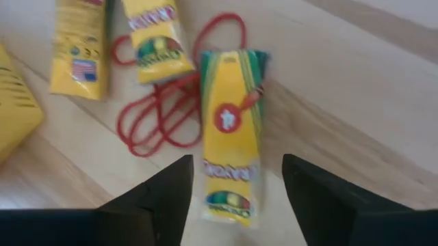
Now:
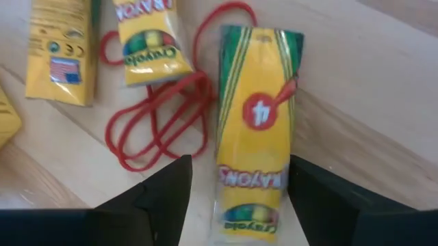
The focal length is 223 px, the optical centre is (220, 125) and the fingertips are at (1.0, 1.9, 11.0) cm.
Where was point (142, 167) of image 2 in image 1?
[148, 152]
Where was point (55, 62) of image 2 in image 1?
[75, 64]
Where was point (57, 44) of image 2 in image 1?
[77, 49]
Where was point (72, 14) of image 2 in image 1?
[89, 23]
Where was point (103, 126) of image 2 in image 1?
[114, 117]
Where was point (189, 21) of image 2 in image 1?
[191, 28]
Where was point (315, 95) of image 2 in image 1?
[291, 91]
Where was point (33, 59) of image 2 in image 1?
[58, 61]
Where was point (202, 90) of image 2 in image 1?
[198, 88]
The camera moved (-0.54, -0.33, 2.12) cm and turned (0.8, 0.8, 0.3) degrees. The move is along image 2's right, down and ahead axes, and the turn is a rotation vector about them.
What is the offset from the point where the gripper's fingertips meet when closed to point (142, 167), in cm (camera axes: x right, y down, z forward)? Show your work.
Match in image 1: (148, 152)
Lens distortion: small
Without the rotation = (148, 152) rotated by (-0.8, -0.8, -0.3) degrees = (145, 156)
Disparity in y = 156 - 167 = -11 px
Pixels from centre = 156 - 125 = 31 px
Depth = (focal length * move down - pixels from centre * move ahead) / disparity = (223 * (-0.33) - 31 * 2.12) / (-11) = (-73.59 - 65.72) / (-11) = -139.31 / (-11) = 12.7 cm
Right of the camera = (x - centre x) * depth / focal length = (142 - 220) * 12.7 / 223 = -4.4 cm
Down from the camera = (y - centre y) * depth / focal length = (167 - 125) * 12.7 / 223 = 2.4 cm
From the fingertips = (right, down, depth) - fingertips = (-4.4, 2.4, 12.7) - (1.0, 1.9, 11.0) = (-5.4, 0.5, 1.7) cm
If I closed now, would that point be between the fingertips? no
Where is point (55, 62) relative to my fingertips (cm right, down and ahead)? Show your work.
Match in image 1: (75, 64)
Lens distortion: small
Without the rotation = (75, 64) rotated by (-0.8, -0.8, -0.3) degrees = (71, 68)
Disparity in x = 71 - 55 = 16 px
Pixels from centre = 71 - 220 = -149 px
Depth = (focal length * move right - pixels from centre * move ahead) / disparity = (223 * (-0.54) - (-149) * 2.12) / 16 = (-120.42 - (-315.88)) / 16 = 195.46 / 16 = 12.2 cm
Right of the camera ≈ -9.2 cm
Down from the camera ≈ -3.5 cm
From the fingertips = (right, down, depth) - fingertips = (-9.2, -3.5, 12.2) - (1.0, 1.9, 11.0) = (-10.2, -5.4, 1.2) cm
If I closed now, would that point be between the fingertips? no
